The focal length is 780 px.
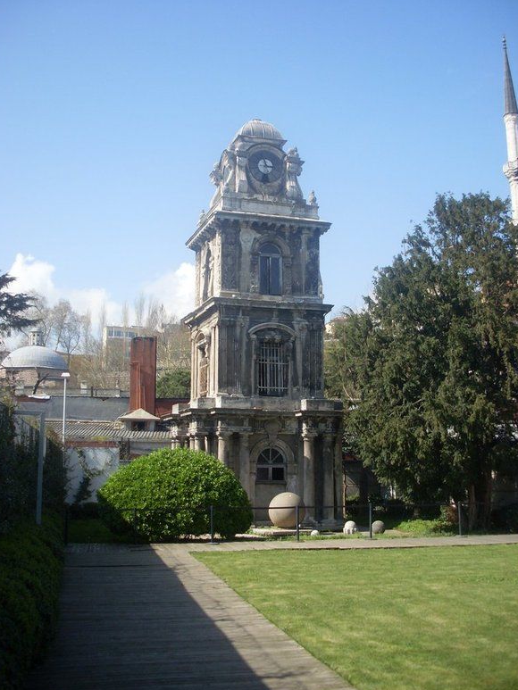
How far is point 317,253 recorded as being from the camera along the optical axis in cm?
3586

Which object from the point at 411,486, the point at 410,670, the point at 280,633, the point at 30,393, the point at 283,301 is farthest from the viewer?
the point at 30,393

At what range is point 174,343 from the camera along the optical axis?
72.3 m

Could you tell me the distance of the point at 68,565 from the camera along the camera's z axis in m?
18.0

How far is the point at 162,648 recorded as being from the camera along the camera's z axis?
9829 mm

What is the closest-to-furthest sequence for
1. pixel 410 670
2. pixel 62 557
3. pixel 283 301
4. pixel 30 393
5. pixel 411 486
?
pixel 410 670
pixel 62 557
pixel 411 486
pixel 283 301
pixel 30 393

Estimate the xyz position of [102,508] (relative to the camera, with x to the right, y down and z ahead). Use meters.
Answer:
(-4.79, 4.99, 23.84)

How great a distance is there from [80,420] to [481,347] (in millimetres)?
29966

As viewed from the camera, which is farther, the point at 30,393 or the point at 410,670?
the point at 30,393

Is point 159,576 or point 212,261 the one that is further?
point 212,261

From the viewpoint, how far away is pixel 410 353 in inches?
1143

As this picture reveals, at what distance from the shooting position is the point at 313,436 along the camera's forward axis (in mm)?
33451

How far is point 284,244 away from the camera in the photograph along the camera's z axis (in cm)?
3545

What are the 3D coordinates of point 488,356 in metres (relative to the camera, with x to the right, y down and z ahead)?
(8.52, 0.43, 28.85)

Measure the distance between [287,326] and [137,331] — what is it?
45716 millimetres

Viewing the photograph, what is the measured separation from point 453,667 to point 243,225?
91.5 feet

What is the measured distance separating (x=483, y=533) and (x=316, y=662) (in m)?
20.5

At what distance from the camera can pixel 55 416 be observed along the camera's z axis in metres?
53.6

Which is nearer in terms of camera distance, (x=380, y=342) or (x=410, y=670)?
(x=410, y=670)

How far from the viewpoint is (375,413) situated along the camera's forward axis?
98.7ft

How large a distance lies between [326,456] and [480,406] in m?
8.92

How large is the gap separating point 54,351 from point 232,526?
179 ft

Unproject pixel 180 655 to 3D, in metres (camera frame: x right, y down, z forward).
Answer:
(-0.95, 3.76, 9.45)
